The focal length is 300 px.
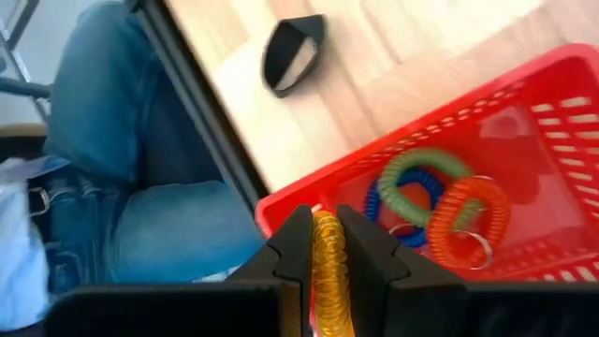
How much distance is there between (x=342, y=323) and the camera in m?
0.088

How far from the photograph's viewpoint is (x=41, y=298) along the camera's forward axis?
1.820 feet

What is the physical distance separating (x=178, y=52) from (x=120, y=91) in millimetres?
482

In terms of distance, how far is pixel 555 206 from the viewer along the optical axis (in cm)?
15.4

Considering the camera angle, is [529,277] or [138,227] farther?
[138,227]

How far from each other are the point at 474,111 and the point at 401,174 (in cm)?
4.8

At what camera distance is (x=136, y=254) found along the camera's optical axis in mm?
588

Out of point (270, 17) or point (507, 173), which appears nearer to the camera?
point (507, 173)

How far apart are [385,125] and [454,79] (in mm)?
44

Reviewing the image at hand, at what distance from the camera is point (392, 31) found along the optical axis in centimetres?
17.3

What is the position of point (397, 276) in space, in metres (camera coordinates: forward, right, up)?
(0.061, 0.020, -0.022)

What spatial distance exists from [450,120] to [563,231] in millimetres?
87

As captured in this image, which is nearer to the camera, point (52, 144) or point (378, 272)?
point (378, 272)

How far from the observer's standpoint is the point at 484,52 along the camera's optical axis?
15.6 centimetres

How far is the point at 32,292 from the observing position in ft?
1.781

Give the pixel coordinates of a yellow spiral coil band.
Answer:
[327,272]

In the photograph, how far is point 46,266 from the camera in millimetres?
553

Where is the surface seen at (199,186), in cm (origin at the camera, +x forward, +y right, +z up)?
(61.7, -19.9, -4.0)
